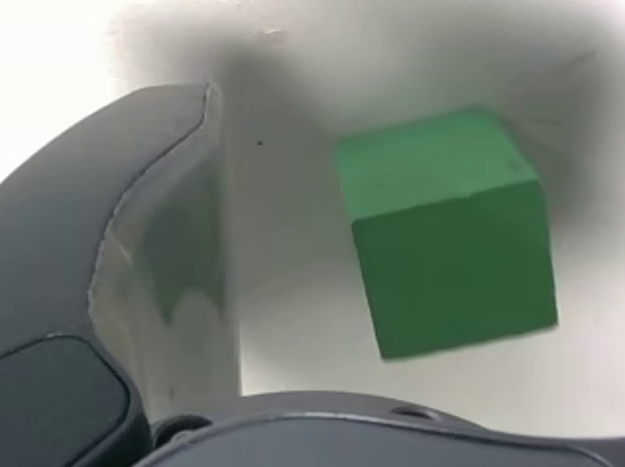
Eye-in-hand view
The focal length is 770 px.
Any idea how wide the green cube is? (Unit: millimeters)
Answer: about 39 mm
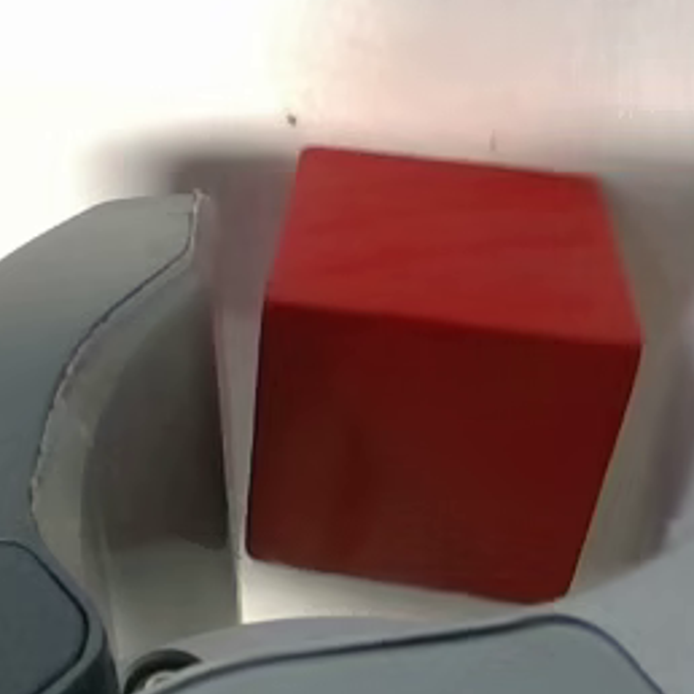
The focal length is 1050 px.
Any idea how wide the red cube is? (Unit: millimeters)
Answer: about 37 mm
